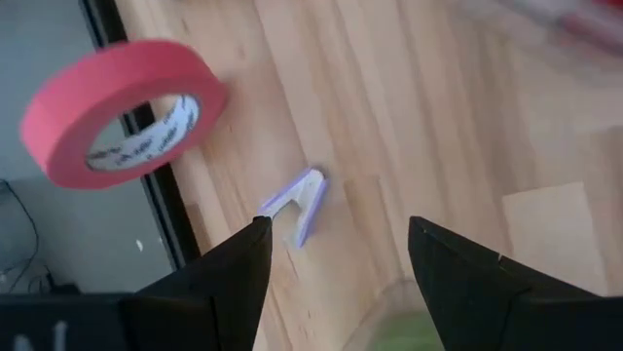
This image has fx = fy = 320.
[request] Relative to the pink tape roll seen at (120, 111), how far back does the small white-and-purple stapler remover seen at (310, 191) sit? Reply in plain English.
[reply] Estimated 5.9 centimeters.
[request] Relative to pixel (153, 93), how far back does pixel (273, 88) sit? Reply in plain English.
[reply] Estimated 6.0 centimeters.
[request] Distance of the pink tape roll seen at (120, 111) relative to the small white-and-purple stapler remover seen at (310, 191)? Reply in plain English.
[reply] Straight line: 12.7 centimeters.
[request] I'm wondering how far pixel (153, 93) is from pixel (346, 69). Reply in plain English.
[reply] I get 12.0 centimeters.
[request] Range to pixel (346, 69)? Reply in plain English.
[reply] 21.2 centimeters from the camera.
